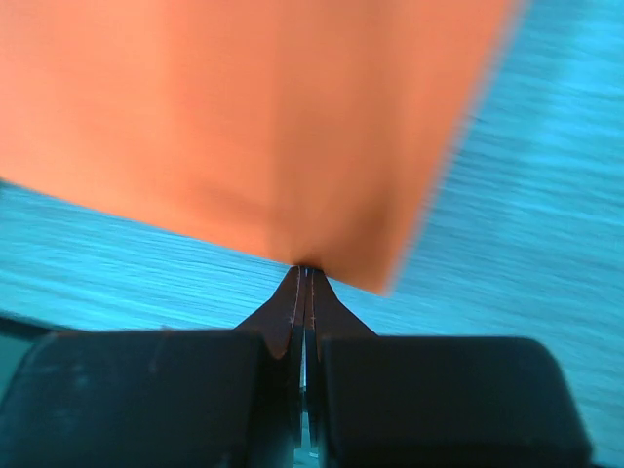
Which is the closer of the two, the spot at (4, 333) or the shirt @ (244, 117)?
The shirt @ (244, 117)
Roughly how far is the spot at (4, 333) from the shirt @ (244, 117) in the actual scene? Round it. Write numbers in words.
Eight inches
quick check: the spot at (292, 85) or the spot at (119, 144) closer to cam?
The spot at (292, 85)
What's the extra depth of the spot at (117, 217) beyond the spot at (562, 278)? Round it. Write numbers in words.
One inch
If you measured from the camera, would the spot at (12, 146) or the spot at (303, 404) be closer?
The spot at (303, 404)
